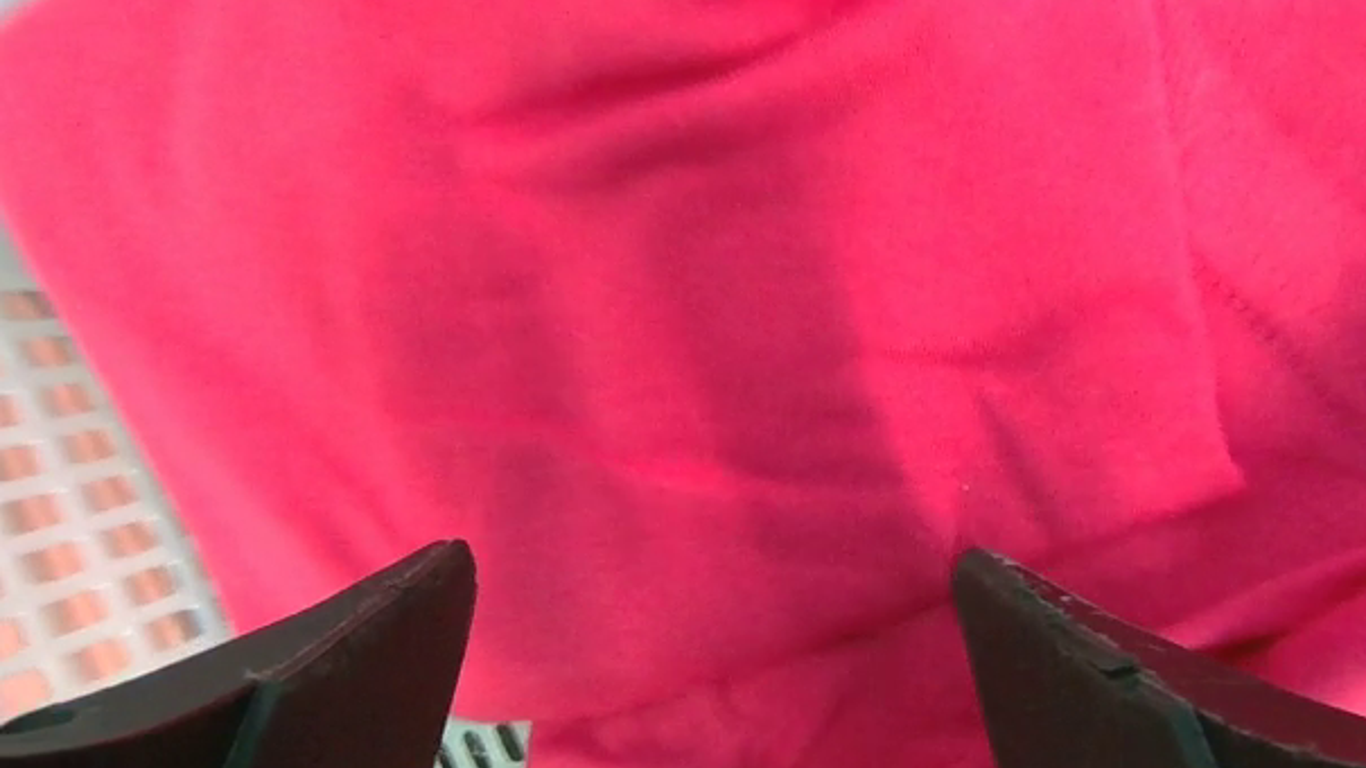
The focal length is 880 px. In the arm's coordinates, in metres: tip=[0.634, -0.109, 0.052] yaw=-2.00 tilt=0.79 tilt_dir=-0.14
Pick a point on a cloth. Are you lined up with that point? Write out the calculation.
Cloth: at (719, 263)
Spot straight below the gripper: (721, 561)
Gap right in the image ~ 0.001 m
Gap up in the image ~ 0.051 m
Image right, in the arm's axes = (cos(yaw), sin(yaw)) = (cos(-2.00), sin(-2.00)) = (-0.416, -0.909)
Image up, in the arm's axes = (-sin(yaw), cos(yaw)) = (0.909, -0.416)
Move = gap right * image right + gap up * image up = 0.001 * (-0.416, -0.909) + 0.051 * (0.909, -0.416) = (0.046, -0.022) m
New position = tip + move = (0.634, -0.109) + (0.046, -0.022) = (0.680, -0.131) m
Length of the move = sqrt(0.046**2 + (-0.022)**2) = 0.051 m
Lined up (within 0.02 m)? 0.051 >= 0.02, so no
